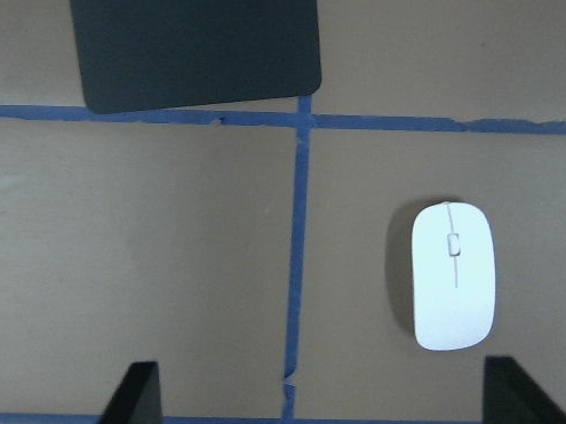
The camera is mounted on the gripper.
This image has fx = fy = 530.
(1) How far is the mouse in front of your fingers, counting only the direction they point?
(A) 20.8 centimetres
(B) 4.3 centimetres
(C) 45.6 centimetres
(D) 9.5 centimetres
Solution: A
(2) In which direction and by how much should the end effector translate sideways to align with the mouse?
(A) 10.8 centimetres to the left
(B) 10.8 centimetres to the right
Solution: B
